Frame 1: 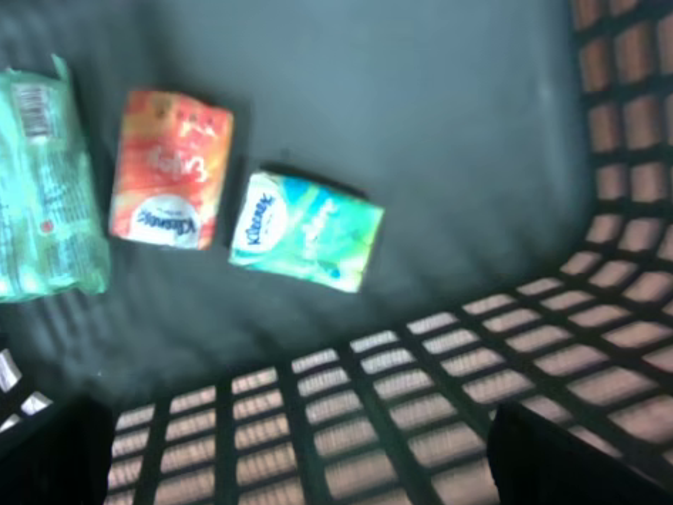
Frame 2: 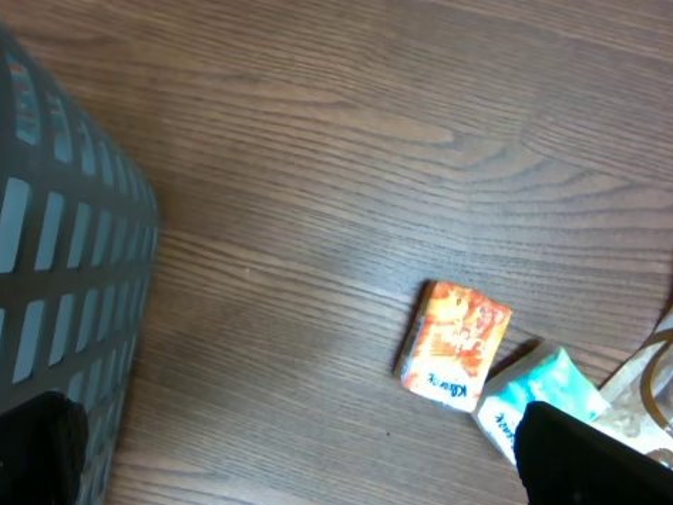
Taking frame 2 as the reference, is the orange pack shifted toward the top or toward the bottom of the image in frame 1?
Toward the top.
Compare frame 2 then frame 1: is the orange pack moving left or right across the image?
Left.
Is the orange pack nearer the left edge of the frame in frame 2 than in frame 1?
No.
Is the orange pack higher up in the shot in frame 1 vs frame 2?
Yes.
